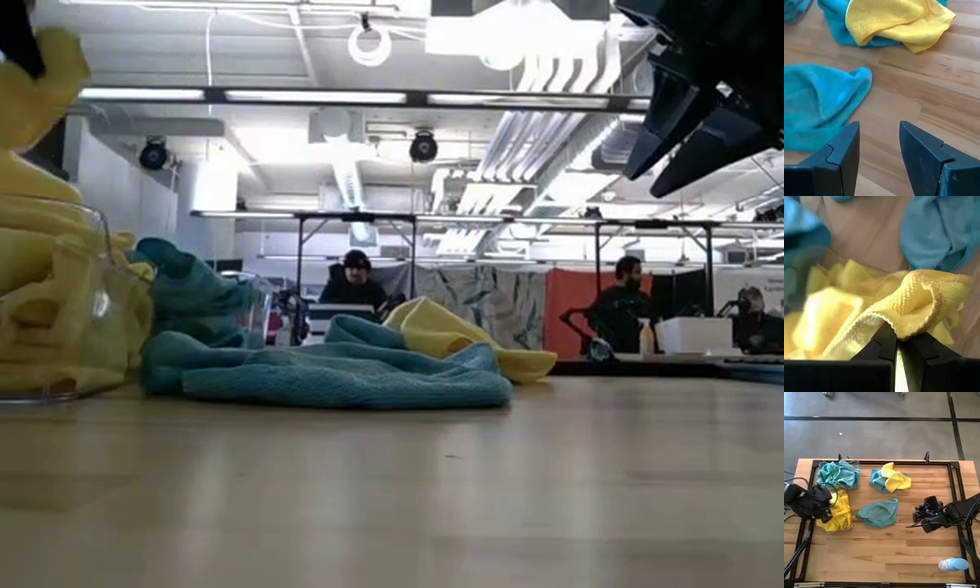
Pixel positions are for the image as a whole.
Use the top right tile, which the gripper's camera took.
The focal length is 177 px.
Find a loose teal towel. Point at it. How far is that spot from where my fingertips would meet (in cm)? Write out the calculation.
Where the fingertips would meet: at (882, 128), depth ~ 10.9 cm
Loose teal towel: at (805, 106), depth ~ 29.9 cm
Ahead = object depth - fingertip depth = 29.9 - 10.9 = 19.0 cm
Right of the fingertips ~ -11.2 cm
Down from the fingertips ~ -0.4 cm
Total distance = sqrt(ahead**2 + right**2 + down**2) = sqrt(19.0**2 + (-11.2)**2 + (-0.4)**2) = 22.1 cm
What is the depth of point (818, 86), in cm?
29.2
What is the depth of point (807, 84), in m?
0.307
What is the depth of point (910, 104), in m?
0.267
